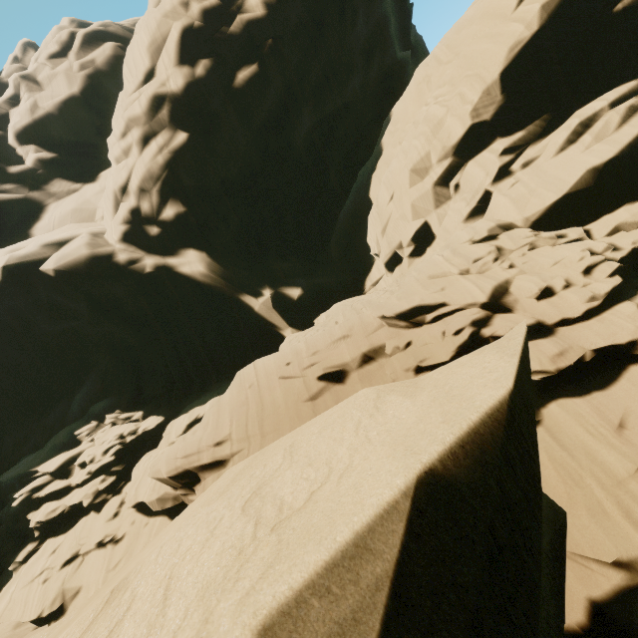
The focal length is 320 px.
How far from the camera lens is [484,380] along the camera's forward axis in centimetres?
128

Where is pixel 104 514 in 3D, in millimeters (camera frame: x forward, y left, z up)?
(15203, 10238, -9336)

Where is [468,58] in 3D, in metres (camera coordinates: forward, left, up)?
(13.59, -6.35, 11.11)

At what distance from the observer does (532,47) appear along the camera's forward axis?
12.1 metres

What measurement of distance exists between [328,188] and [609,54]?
1806 cm

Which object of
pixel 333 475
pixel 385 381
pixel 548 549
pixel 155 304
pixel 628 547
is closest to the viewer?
pixel 333 475

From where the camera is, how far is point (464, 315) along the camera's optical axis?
9672 millimetres

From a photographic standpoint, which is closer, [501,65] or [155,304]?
[501,65]

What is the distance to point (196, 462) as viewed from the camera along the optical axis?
12969 mm

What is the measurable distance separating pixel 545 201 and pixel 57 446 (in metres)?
28.0

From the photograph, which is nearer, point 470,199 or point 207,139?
point 470,199

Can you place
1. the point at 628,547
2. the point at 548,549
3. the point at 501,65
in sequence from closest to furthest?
the point at 548,549 → the point at 628,547 → the point at 501,65

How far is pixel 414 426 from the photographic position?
121 centimetres

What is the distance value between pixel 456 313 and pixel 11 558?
23653 mm

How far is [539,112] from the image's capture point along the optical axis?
40.8ft

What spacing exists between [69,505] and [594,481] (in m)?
21.5

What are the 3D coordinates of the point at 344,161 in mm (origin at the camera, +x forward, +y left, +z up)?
(27438, -2186, 13504)

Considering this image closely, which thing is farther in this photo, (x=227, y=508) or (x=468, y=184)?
(x=468, y=184)

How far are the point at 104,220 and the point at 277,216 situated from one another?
1457 cm

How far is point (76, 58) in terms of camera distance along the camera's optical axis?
114 feet

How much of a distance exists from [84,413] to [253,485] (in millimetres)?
26432

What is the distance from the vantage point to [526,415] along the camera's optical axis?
121 centimetres

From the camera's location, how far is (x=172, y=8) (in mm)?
24469
